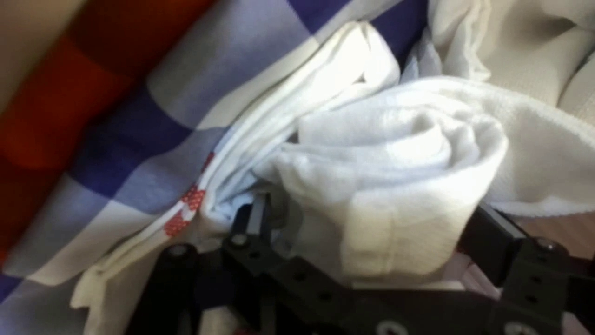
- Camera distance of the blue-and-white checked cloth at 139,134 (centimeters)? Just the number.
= 10.5
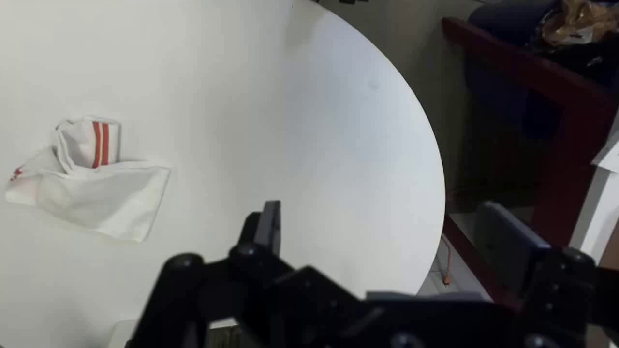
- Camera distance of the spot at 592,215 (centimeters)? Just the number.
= 69.2
